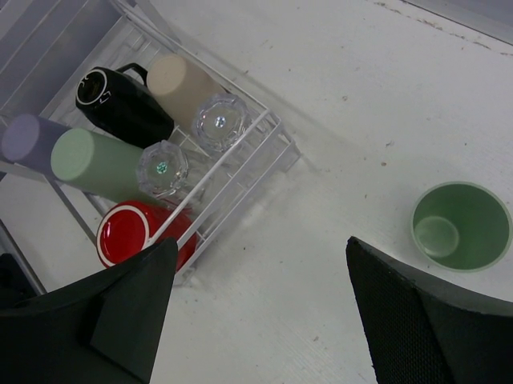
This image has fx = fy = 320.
Seen from the camera, does reaching the red cup located at x=127, y=227 from its left put the hand between the green cup located at x=462, y=226 and the red cup located at x=127, y=227? Answer: No.
If a tool sweeps the green cup located at x=462, y=226 rightward in the camera image, does the green cup located at x=462, y=226 get closer to the red cup located at x=127, y=227? Answer: No.
